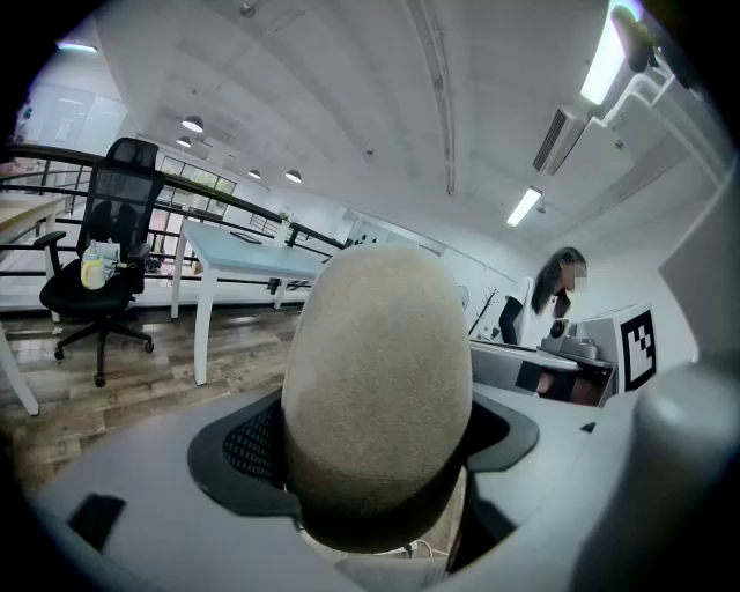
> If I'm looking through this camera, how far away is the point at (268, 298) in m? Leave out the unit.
1.91
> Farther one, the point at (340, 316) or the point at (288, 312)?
point at (288, 312)
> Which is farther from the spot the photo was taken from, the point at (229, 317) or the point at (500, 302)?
point at (500, 302)
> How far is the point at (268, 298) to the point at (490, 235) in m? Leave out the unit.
4.55
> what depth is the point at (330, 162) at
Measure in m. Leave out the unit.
4.57
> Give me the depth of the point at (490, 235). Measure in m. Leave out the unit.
3.46
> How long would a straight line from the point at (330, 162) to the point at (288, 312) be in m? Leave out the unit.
5.08
